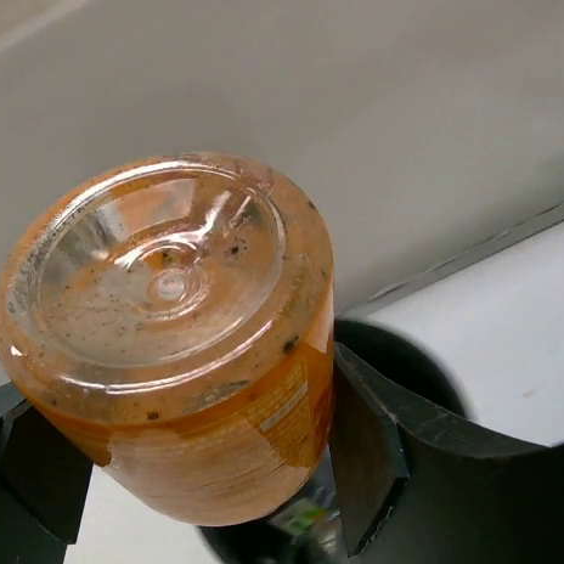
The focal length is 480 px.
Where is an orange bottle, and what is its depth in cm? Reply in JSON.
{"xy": [163, 304], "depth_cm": 9.4}
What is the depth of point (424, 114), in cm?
57.0
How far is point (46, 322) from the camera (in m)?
0.09
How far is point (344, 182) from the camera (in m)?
0.60
